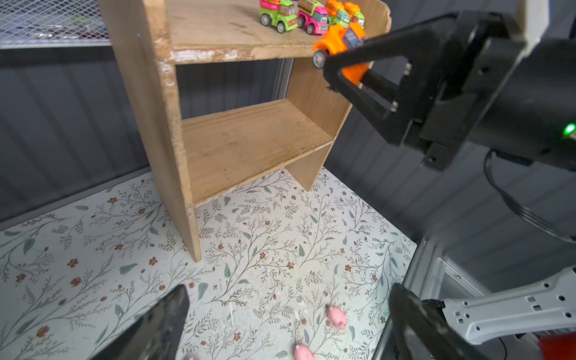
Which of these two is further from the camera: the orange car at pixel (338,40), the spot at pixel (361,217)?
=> The spot at pixel (361,217).
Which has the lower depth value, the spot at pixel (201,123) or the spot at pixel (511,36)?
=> The spot at pixel (511,36).
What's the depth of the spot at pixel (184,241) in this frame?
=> About 0.466 m.
